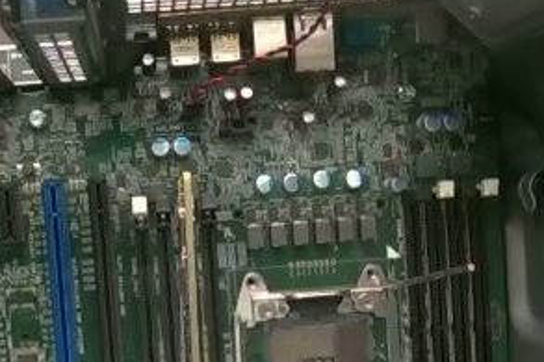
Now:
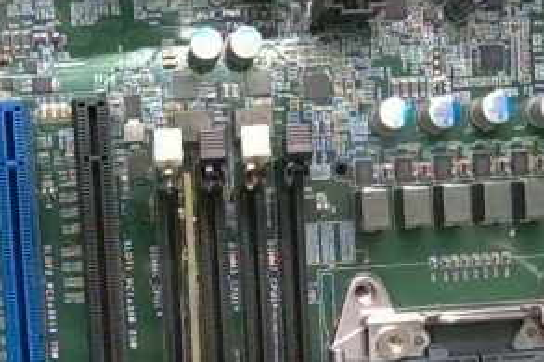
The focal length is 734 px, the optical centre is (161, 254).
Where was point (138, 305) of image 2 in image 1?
[125, 291]
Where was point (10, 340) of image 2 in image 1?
[54, 312]
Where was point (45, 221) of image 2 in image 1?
[73, 245]
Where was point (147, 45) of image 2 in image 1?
[128, 146]
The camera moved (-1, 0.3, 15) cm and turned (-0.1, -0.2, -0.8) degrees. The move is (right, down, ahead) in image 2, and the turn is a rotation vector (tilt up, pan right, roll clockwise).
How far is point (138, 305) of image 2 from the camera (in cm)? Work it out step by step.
In image 1: (125, 291)
Lens distortion: small
Corrected for the turn = (125, 291) rotated by (0.1, 0.2, 0.8) degrees = (127, 289)
Parallax in y = 289 - 305 = -16 px
Pixels from centre = 289 - 254 = 35 px
Depth = (focal length * move down - pixels from centre * move ahead) / parallax = (734 * 0.3 - 35 * 15) / (-16) = (220.2 - 525) / (-16) = -304.8 / (-16) = 19.1 cm
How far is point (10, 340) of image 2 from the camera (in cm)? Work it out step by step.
In image 1: (54, 312)
Lens distortion: small
Corrected for the turn = (54, 312) rotated by (0.1, 0.2, 0.8) degrees = (56, 309)
Parallax in x = 56 - 10 = 46 px
Pixels from centre = 56 - 161 = -105 px
Depth = (focal length * move right - pixels from centre * move ahead) / parallax = (734 * (-1) - (-105) * 15) / 46 = (-734 - (-1575)) / 46 = 841 / 46 = 18.3 cm
